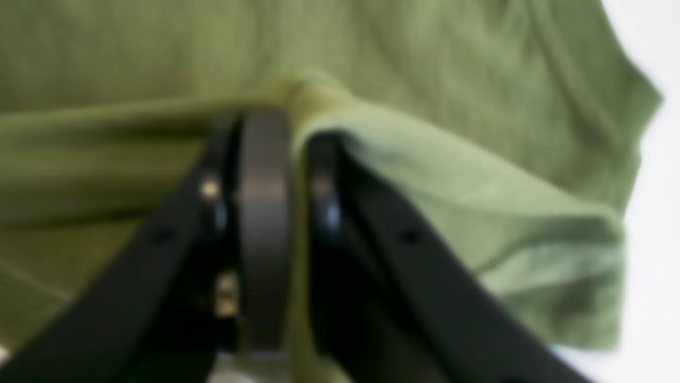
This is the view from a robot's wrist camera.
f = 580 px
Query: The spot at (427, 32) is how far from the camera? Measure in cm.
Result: 23.8 cm
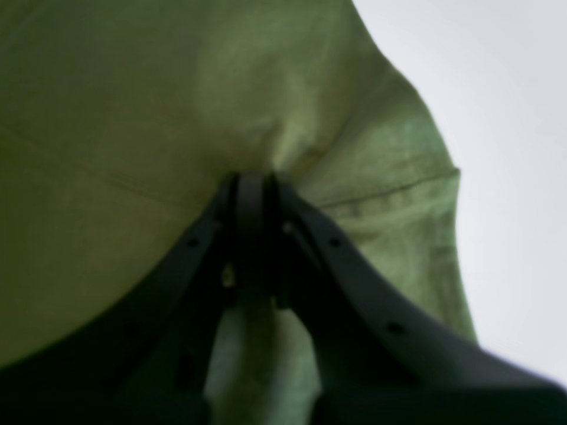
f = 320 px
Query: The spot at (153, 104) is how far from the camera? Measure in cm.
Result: 12.2 cm
